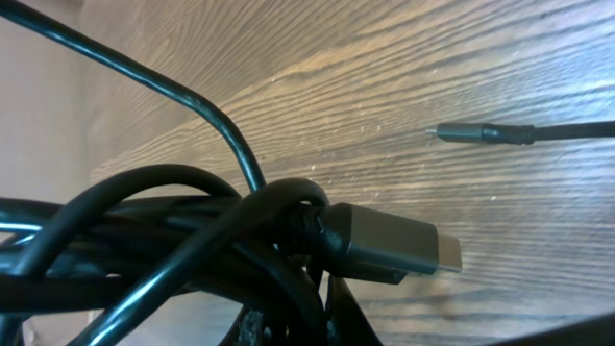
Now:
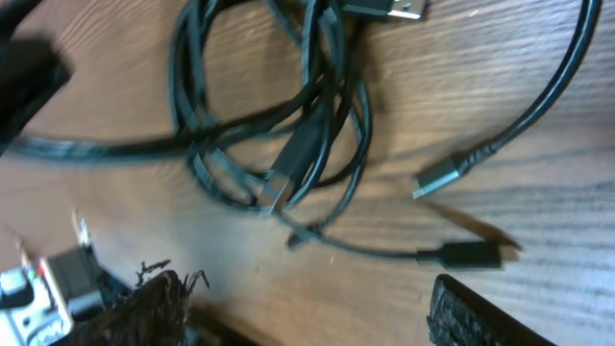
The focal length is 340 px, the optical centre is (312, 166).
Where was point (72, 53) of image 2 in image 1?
[141, 165]
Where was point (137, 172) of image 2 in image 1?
hidden
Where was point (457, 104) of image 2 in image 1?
[484, 263]
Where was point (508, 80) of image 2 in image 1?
[524, 251]
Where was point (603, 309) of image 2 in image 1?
out of view
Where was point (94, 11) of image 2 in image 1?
[173, 138]
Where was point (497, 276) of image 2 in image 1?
out of view
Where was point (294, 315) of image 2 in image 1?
out of view
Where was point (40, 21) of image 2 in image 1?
[119, 136]
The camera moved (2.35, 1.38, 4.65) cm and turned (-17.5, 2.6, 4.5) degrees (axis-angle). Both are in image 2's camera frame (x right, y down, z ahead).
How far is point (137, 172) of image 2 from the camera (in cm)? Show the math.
Same point in image 1: hidden, so can't triangulate
Depth by eye ≈ 41.3 cm
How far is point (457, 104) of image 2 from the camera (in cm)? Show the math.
Same point in image 1: (484, 263)
Lens distortion: small
Without the rotation = (484, 263) rotated by (17.5, -2.6, -4.5) degrees = (463, 144)
Disparity in y = 144 - 104 = 40 px
Pixels from centre = 144 - 166 = -22 px
Depth = (focal length · move down - pixels from centre · move ahead) / disparity = (340 · 1.38 - (-22) · 4.65) / 40 = (469.2 - (-102.3)) / 40 = 571.5 / 40 = 14.3 cm
